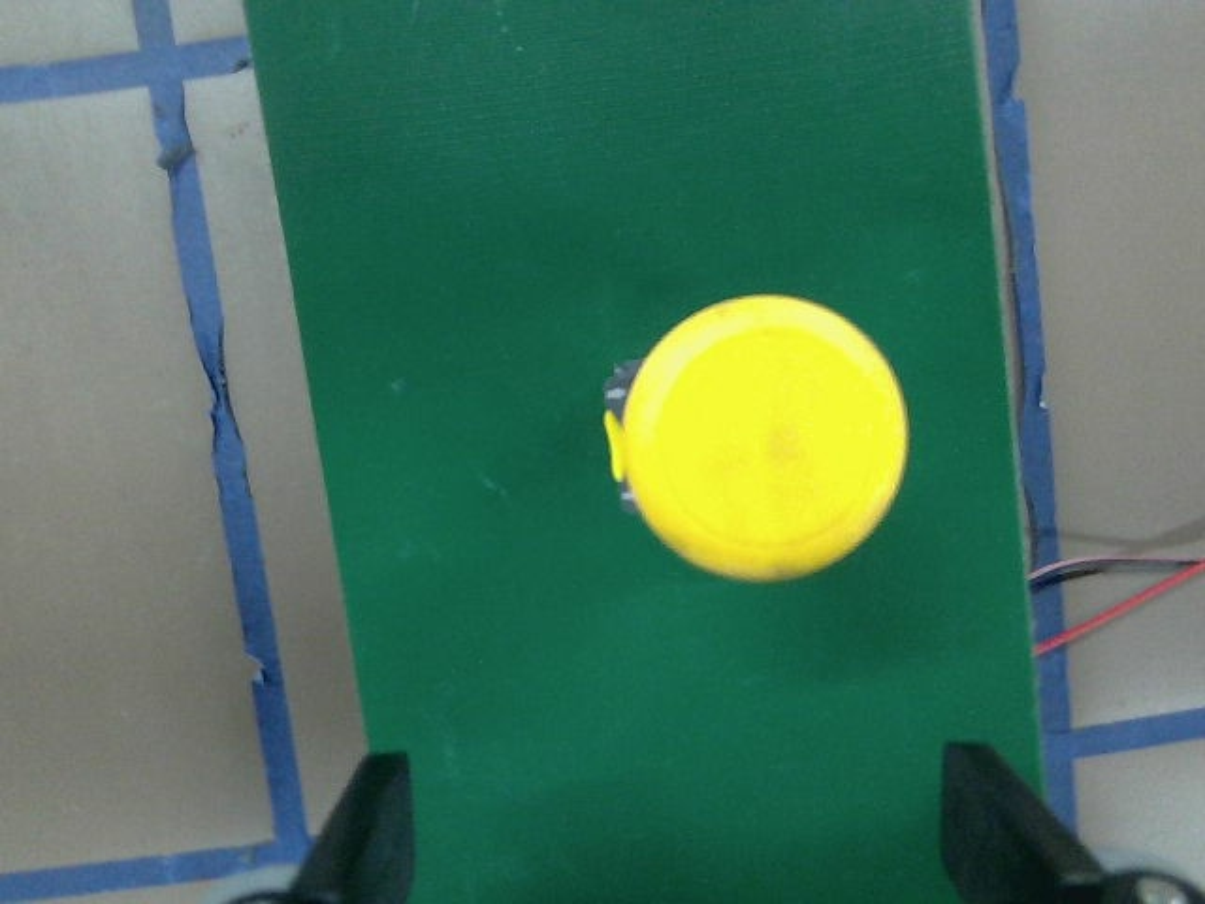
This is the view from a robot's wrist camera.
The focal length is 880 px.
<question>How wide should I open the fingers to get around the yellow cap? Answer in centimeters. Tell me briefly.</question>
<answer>The yellow cap: about 4 centimetres.</answer>
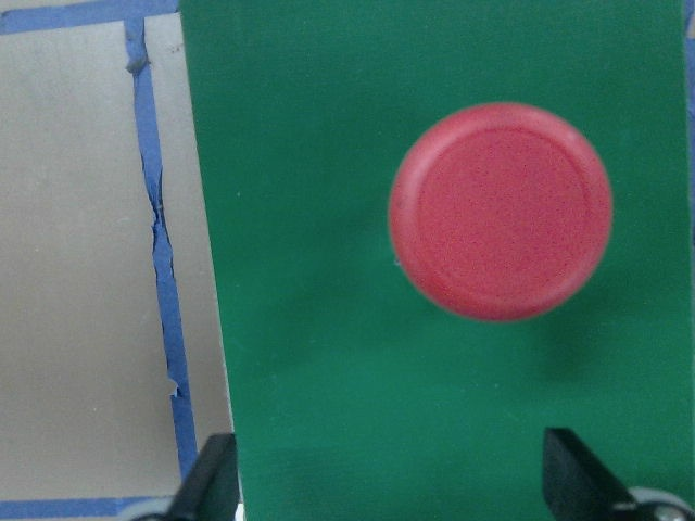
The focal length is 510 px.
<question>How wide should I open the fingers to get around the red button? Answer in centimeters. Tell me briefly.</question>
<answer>The red button: about 6 centimetres.</answer>
